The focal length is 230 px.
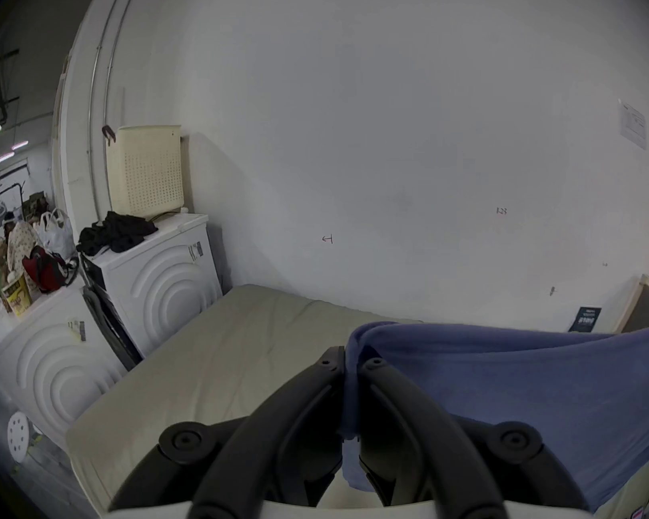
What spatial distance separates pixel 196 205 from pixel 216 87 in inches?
25.84

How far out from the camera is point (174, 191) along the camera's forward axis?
1.004m

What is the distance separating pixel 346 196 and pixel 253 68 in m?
0.716

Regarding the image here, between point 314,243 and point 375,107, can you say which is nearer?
point 375,107

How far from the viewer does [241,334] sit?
775mm

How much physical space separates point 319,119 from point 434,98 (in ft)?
1.348

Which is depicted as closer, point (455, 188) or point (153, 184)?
point (455, 188)

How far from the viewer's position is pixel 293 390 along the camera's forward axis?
0.238 feet

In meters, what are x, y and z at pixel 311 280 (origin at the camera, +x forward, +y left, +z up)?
(1.032, 0.059, -0.094)

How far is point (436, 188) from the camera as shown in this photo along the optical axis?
67.1cm

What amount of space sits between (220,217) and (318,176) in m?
0.620

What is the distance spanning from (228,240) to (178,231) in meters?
0.322

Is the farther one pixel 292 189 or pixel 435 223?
pixel 292 189

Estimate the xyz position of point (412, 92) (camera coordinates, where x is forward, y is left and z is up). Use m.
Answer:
(0.568, -0.275, 0.545)

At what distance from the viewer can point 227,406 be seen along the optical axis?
512mm

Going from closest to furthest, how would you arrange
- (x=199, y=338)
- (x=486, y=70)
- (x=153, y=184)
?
(x=486, y=70)
(x=199, y=338)
(x=153, y=184)

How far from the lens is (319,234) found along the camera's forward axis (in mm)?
922

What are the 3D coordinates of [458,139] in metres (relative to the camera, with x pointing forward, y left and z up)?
(0.574, -0.423, 0.385)

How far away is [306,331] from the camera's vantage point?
2.628 ft

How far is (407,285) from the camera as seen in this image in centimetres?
85.1

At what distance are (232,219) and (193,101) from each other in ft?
2.345

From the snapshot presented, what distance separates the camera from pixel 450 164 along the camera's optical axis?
2.034ft

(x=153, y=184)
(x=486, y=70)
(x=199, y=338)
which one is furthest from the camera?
(x=153, y=184)
